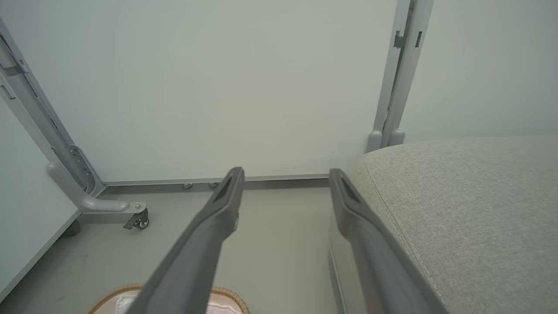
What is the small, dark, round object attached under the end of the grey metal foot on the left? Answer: It is a caster wheel.
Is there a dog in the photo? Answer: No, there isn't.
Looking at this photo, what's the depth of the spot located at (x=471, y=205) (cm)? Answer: about 24.5 centimeters
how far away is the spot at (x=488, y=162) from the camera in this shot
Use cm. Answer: about 29.9 centimeters
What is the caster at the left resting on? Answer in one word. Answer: Floor
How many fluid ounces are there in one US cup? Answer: 8 fluid ounces
